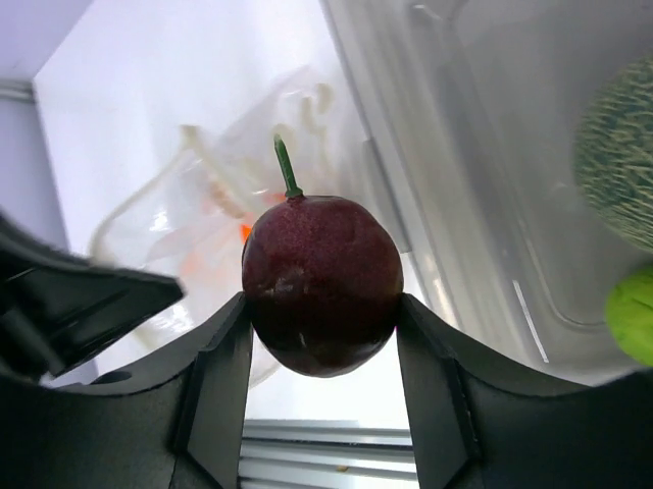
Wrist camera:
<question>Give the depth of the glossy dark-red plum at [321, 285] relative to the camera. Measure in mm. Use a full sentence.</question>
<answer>The distance between the lens and the glossy dark-red plum at [321, 285] is 119 millimetres.</answer>
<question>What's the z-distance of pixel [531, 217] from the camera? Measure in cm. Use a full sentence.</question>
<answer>From where the picture was taken, pixel [531, 217] is about 32.3 centimetres away.</answer>
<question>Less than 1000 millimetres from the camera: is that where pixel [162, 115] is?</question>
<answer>Yes</answer>
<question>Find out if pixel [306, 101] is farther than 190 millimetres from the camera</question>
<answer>Yes</answer>
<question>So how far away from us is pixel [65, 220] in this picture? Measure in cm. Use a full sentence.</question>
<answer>The z-distance from the camera to pixel [65, 220] is 79.2 centimetres.</answer>
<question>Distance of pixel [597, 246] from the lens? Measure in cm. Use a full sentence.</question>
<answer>From the viewpoint of this photo, pixel [597, 246] is 29.9 centimetres away.</answer>
